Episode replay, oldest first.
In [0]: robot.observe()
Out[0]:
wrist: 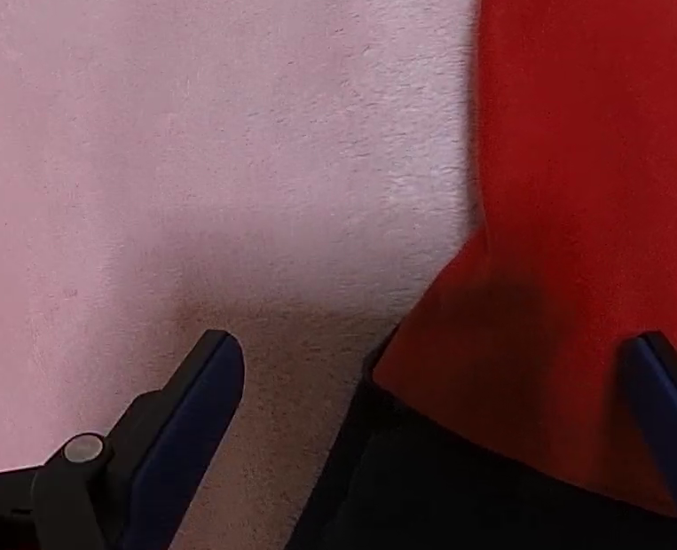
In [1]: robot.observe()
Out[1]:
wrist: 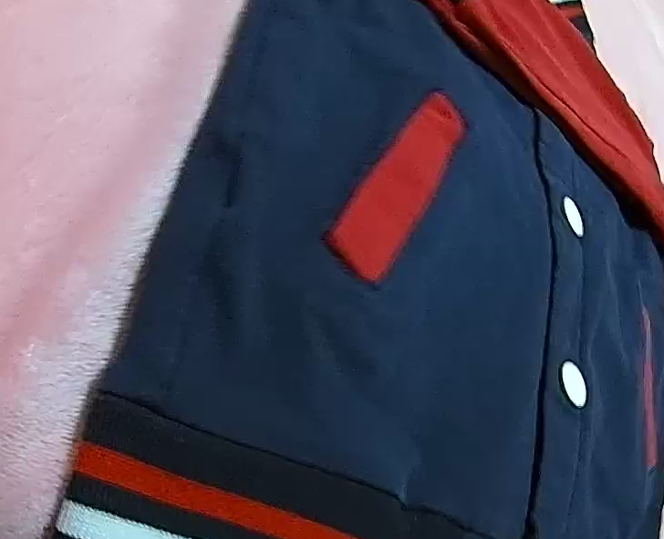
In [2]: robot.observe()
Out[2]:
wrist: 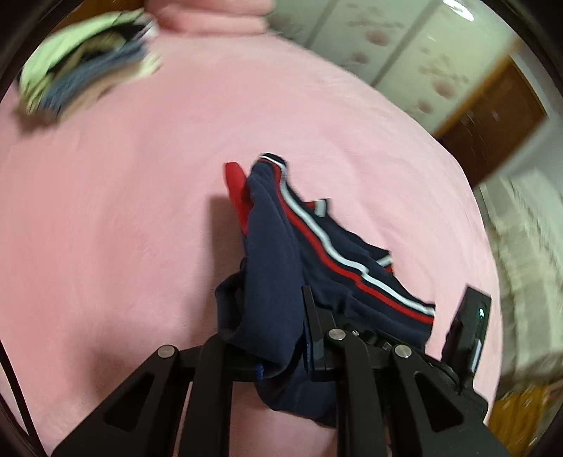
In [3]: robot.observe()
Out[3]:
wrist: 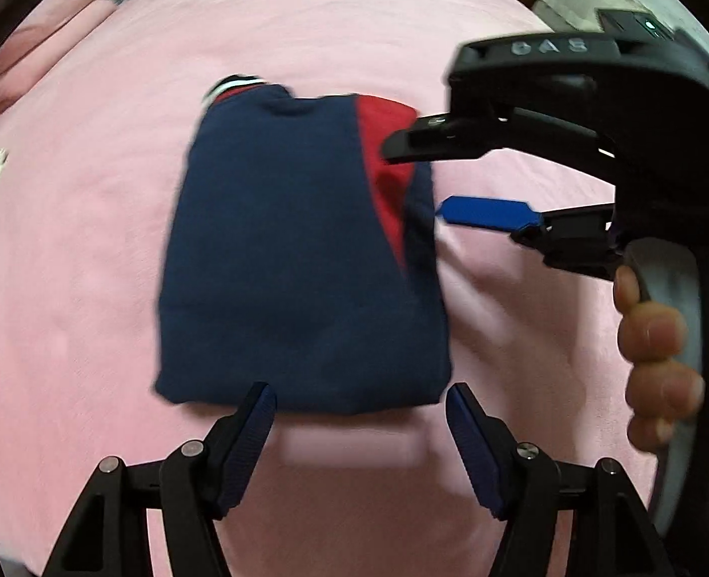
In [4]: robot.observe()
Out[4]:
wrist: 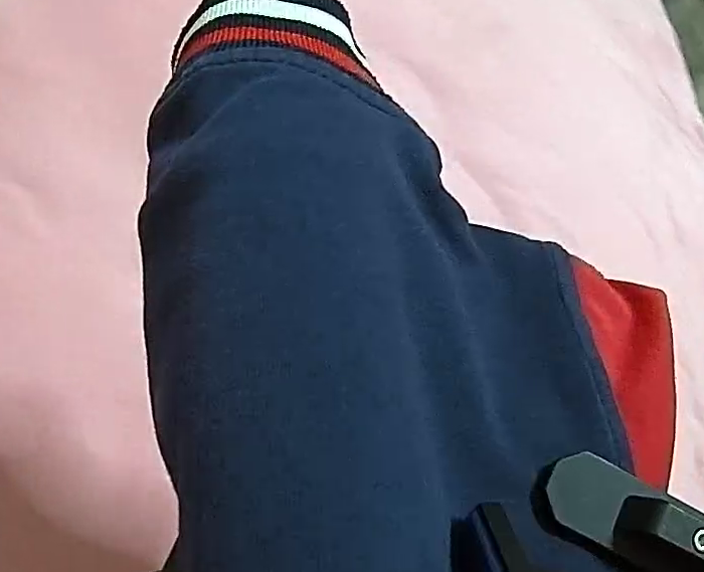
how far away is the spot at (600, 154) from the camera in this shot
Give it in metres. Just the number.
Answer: 0.879
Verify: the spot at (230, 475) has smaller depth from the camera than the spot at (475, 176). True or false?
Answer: True.
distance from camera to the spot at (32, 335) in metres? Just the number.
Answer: 0.411
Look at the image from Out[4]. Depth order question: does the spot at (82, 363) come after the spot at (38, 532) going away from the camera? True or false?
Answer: True.
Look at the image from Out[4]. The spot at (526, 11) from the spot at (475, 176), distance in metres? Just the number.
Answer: 0.459
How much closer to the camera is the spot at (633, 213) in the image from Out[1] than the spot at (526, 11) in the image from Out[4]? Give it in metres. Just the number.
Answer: 0.652
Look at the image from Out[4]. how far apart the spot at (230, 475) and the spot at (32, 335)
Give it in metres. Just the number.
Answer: 0.376
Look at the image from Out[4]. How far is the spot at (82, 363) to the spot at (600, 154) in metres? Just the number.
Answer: 0.775
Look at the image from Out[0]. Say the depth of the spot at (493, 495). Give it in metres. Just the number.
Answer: 0.121
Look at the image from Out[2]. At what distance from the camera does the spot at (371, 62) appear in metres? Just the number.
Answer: 1.301
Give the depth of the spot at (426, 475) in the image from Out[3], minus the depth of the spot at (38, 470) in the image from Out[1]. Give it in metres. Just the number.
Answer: 0.029
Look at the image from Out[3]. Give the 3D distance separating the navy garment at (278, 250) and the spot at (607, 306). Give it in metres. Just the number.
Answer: 0.211
